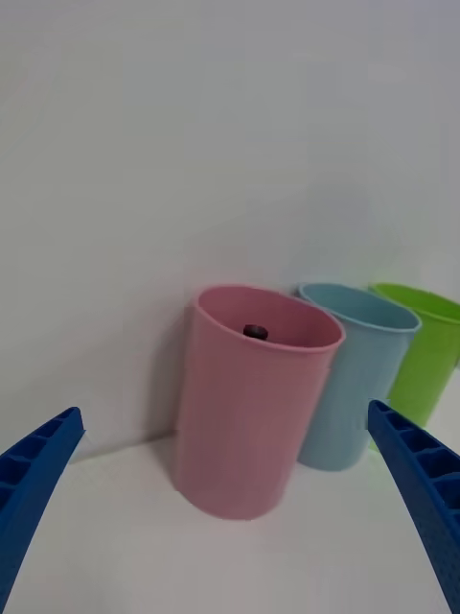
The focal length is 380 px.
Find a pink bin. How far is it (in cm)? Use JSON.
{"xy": [243, 420], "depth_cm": 36.4}
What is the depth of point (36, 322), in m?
0.36
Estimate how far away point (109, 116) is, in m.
0.32
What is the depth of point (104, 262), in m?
0.37
